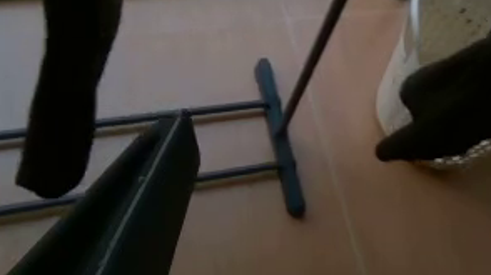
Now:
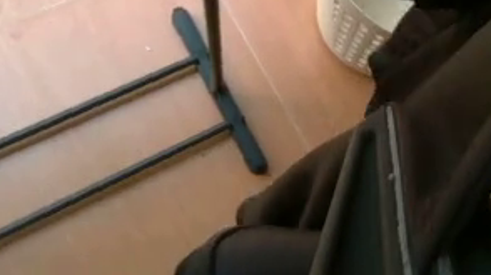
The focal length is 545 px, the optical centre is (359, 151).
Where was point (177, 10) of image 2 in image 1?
[263, 60]
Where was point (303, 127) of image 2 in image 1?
[341, 188]
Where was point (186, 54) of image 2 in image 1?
[258, 97]
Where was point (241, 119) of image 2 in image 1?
[292, 163]
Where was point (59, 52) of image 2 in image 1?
[154, 67]
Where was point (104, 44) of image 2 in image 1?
[193, 71]
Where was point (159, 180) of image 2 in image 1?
[205, 198]
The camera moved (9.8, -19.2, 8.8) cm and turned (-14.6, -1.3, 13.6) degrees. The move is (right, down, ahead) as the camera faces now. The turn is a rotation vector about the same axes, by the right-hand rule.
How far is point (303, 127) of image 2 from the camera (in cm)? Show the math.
In image 1: (341, 188)
Lens distortion: small
Without the rotation = (341, 188) rotated by (14.6, 1.3, -13.6) degrees = (346, 51)
Parallax in y = 51 - 127 = -76 px
Pixels from centre = 51 - 151 = -100 px
Depth = (focal length * move down - pixels from centre * move ahead) / parallax = (545 * (-19.2) - (-100) * 8.8) / (-76) = (-10464 - (-880)) / (-76) = -9584 / (-76) = 126.1 cm
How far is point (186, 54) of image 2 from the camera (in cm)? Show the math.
In image 1: (258, 97)
Lens distortion: small
Without the rotation = (258, 97) rotated by (14.6, 1.3, -13.6) degrees = (238, -22)
Parallax in y = -22 - 54 = -76 px
Pixels from centre = -22 - 151 = -173 px
Depth = (focal length * move down - pixels from centre * move ahead) / parallax = (545 * (-19.2) - (-173) * 8.8) / (-76) = (-10464 - (-1522.4)) / (-76) = -8941.6 / (-76) = 117.7 cm
